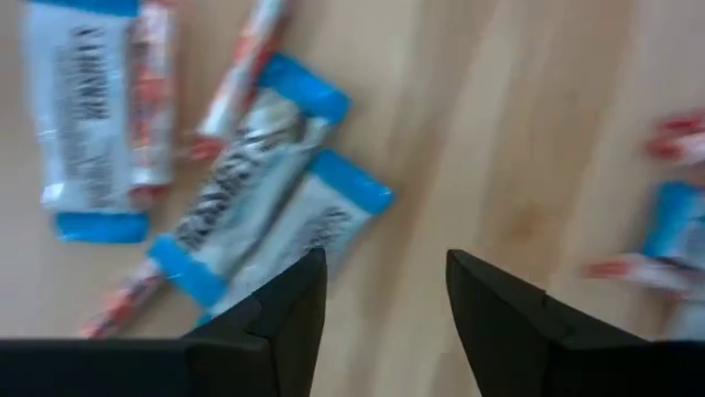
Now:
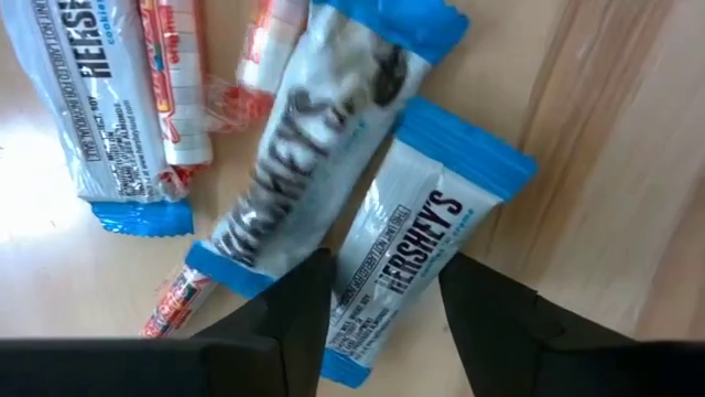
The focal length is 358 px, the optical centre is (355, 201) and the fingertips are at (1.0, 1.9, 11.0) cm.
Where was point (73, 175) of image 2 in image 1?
[53, 189]
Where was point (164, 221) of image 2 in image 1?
[124, 228]
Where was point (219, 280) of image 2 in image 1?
[167, 274]
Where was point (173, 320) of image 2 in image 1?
[116, 315]
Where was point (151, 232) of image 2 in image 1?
[111, 237]
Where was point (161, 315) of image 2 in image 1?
[106, 310]
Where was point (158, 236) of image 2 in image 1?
[115, 241]
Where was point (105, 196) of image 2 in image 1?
[77, 207]
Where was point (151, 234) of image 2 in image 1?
[110, 239]
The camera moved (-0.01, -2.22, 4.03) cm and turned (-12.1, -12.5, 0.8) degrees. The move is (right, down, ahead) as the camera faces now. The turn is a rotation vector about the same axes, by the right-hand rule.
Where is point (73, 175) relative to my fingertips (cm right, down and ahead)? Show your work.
Same point in image 1: (53, 189)
Lens distortion: small
Corrected for the turn = (53, 189) rotated by (12.1, 12.5, -0.8) degrees = (161, 122)
Shift in x = 161 - 73 = 88 px
Pixels from centre = 161 - 355 = -194 px
Depth = (focal length · move right - pixels from centre · move ahead) / shift = (358 · (-0.01) - (-194) · 4.03) / 88 = (-3.58 - (-781.82)) / 88 = 778.24 / 88 = 8.8 cm
Right of the camera = (x - centre x) · depth / focal length = (73 - 355) · 8.8 / 358 = -6.9 cm
Down from the camera = (y - centre y) · depth / focal length = (175 - 201) · 8.8 / 358 = -0.6 cm
From the fingertips = (right, down, depth) - fingertips = (-6.9, -0.6, 8.8) - (1.0, 1.9, 11.0) = (-7.9, -2.5, -2.2) cm
Between the fingers? no
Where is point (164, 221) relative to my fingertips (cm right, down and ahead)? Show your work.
Same point in image 1: (124, 228)
Lens distortion: small
Corrected for the turn = (124, 228) rotated by (12.1, 12.5, -0.8) degrees = (221, 155)
Shift in y = 155 - 221 = -66 px
Pixels from centre = 155 - 201 = -46 px
Depth = (focal length · move down - pixels from centre · move ahead) / shift = (358 · (-2.22) - (-46) · 4.03) / (-66) = (-794.76 - (-185.38)) / (-66) = -609.38 / (-66) = 9.2 cm
Right of the camera = (x - centre x) · depth / focal length = (164 - 355) · 9.2 / 358 = -4.9 cm
Down from the camera = (y - centre y) · depth / focal length = (221 - 201) · 9.2 / 358 = 0.5 cm
From the fingertips = (right, down, depth) - fingertips = (-4.9, 0.5, 9.2) - (1.0, 1.9, 11.0) = (-5.9, -1.4, -1.8) cm
Between the fingers? no
